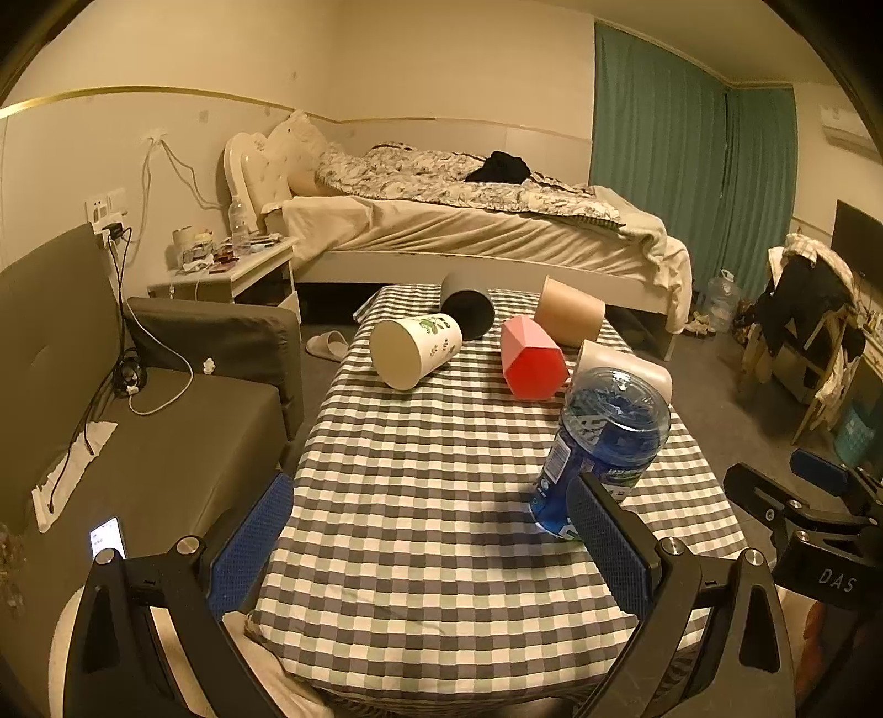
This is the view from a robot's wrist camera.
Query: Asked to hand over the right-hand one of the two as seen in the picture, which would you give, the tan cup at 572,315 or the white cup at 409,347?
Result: the tan cup
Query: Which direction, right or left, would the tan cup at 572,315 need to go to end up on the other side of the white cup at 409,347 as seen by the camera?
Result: left
